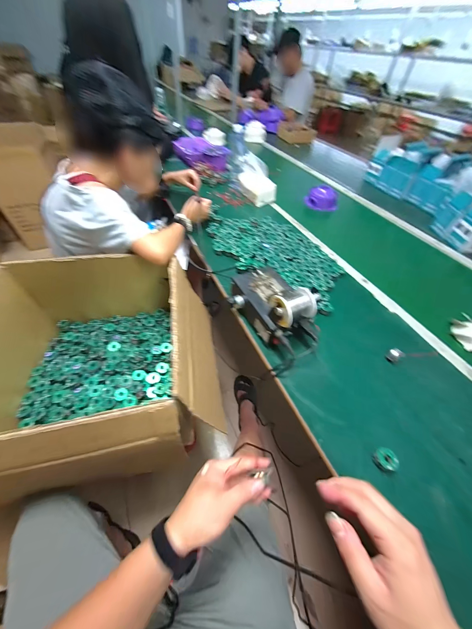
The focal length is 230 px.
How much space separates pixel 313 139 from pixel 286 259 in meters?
1.535

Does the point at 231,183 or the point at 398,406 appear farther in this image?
the point at 231,183

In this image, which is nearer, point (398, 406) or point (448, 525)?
point (448, 525)

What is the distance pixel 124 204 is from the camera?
0.678 metres

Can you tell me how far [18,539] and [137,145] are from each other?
970mm

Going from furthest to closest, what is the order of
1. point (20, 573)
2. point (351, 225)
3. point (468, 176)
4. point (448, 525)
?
point (351, 225), point (468, 176), point (20, 573), point (448, 525)

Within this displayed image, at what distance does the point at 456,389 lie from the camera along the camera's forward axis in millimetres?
496

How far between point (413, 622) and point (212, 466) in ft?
0.742

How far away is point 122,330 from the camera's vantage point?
75.8 cm

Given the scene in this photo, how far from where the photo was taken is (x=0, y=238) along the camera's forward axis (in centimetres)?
183.5

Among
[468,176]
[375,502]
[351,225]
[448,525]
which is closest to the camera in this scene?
[375,502]

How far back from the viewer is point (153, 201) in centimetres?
143.3

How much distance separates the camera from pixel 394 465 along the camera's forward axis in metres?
0.387

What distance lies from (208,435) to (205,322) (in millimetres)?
675

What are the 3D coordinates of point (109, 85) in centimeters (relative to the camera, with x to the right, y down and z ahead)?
(-32.4, -58.8, 59.6)

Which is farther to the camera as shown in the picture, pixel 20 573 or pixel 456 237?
pixel 456 237

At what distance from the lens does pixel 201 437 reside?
113.6 centimetres

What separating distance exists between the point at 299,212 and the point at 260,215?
38.4cm

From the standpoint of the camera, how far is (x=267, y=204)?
1.018m

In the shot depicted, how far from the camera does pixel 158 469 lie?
105.2 centimetres

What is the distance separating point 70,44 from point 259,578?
6.659 ft

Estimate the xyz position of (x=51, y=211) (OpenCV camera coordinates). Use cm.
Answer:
(-55.0, -30.6, 69.3)

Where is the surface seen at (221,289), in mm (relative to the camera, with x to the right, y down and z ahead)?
(-43, -73, 677)
